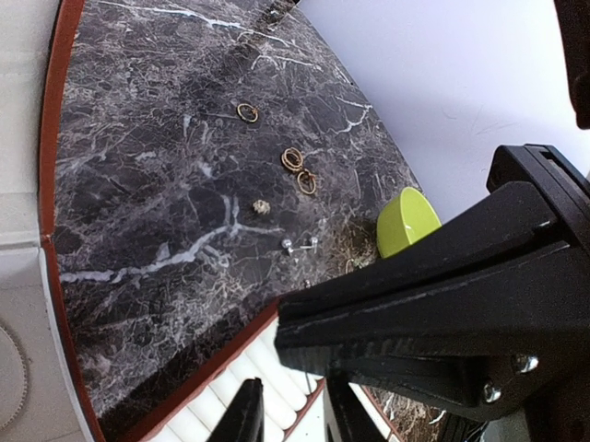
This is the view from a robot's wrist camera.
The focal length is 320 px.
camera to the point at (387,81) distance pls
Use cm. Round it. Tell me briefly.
I'd say 55cm.
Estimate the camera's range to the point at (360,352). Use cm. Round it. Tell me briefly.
Close to 7cm.
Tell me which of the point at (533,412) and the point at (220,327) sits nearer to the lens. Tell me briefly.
The point at (533,412), by the look of it.
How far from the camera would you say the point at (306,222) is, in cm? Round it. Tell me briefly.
Approximately 28cm.
